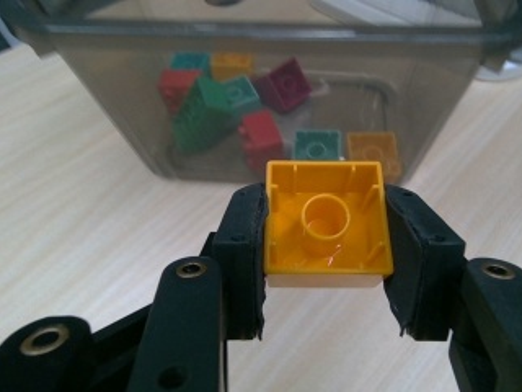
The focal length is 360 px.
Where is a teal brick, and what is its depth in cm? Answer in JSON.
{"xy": [317, 142], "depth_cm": 20.7}
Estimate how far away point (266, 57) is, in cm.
15.4
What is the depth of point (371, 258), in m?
0.095
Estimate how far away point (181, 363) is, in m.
0.049
